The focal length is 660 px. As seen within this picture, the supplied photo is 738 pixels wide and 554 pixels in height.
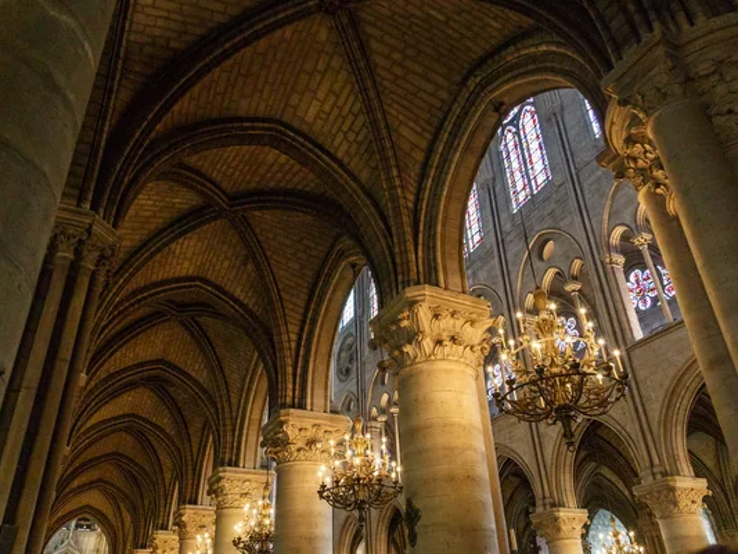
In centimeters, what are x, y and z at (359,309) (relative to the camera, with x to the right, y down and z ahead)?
(-37, 125, 2544)

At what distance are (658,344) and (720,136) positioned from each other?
9688 millimetres

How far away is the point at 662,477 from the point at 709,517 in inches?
383

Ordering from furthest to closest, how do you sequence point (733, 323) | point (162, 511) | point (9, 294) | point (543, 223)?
1. point (162, 511)
2. point (543, 223)
3. point (733, 323)
4. point (9, 294)

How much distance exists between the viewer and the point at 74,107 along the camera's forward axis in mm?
2273

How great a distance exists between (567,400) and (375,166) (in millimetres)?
5803

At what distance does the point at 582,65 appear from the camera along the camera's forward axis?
8450mm

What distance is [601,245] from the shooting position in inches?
631

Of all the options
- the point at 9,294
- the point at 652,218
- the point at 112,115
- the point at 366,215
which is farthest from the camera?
the point at 366,215

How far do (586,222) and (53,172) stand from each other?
15.8 metres

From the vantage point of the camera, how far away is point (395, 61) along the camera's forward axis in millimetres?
10938

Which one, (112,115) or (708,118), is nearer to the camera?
(708,118)

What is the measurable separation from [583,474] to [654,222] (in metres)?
17.6

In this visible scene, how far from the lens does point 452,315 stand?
10.2 m

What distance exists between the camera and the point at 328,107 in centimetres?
1189

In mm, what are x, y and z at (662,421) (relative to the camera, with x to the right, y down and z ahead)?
(6121, 3017, 13712)

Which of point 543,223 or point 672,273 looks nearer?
point 672,273

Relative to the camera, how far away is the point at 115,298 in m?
14.1

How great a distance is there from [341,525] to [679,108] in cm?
2002

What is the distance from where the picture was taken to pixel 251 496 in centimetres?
1771

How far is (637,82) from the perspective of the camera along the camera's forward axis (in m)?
6.08

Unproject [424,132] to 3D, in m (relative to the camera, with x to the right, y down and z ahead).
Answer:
(0.95, -2.49, 11.39)

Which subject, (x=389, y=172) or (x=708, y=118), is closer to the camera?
(x=708, y=118)
